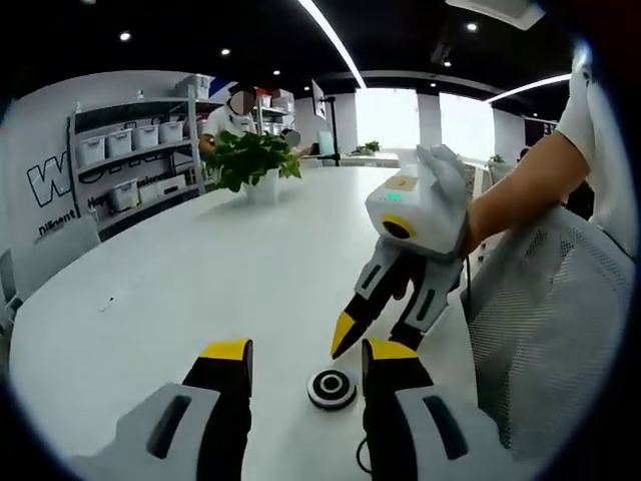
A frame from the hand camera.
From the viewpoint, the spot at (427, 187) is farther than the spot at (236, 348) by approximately 3.3 cm.
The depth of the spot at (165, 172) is 209.3 cm.
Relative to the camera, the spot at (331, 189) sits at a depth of 93.0 cm.
